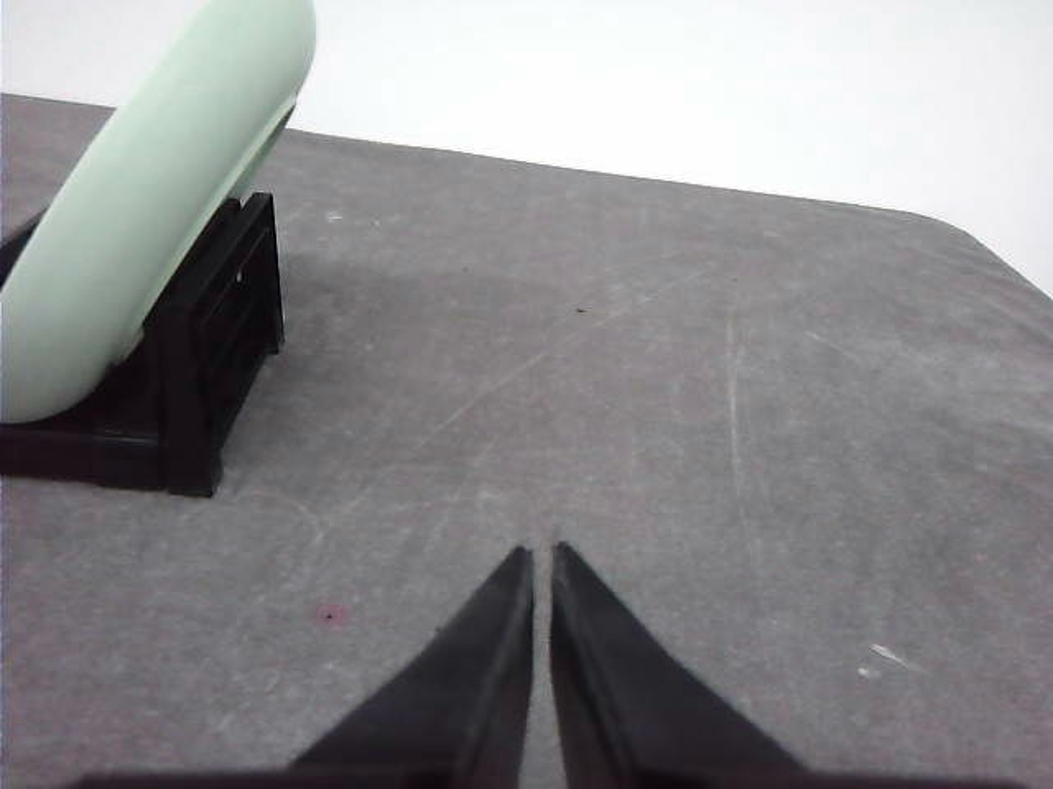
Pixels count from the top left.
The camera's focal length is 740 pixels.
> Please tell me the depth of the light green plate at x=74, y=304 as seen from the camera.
Its depth is about 8.0 in.
